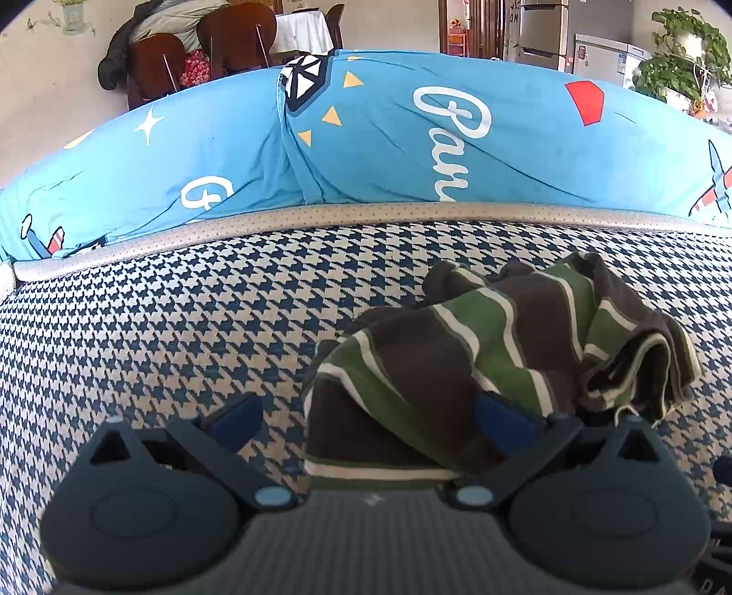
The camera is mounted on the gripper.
Which object lies further away from the lens, the blue-and-white houndstooth cushion at <160, 329> or the bright blue printed bolster at <412, 137>? Tell me briefly. the bright blue printed bolster
Tell me the distance from the viewpoint to the crumpled striped garment at <494, 348>. Tell me briefly. About 6.5 inches from the camera.
Determine whether the spot at pixel <536, 443> is located at a distance greater than 1 inch from the camera. Yes
Find the difference in distance from the camera, the spot at pixel <405, 29> versus the spot at pixel <432, 463>. Answer in a sentence. It's 103.2 inches deeper.
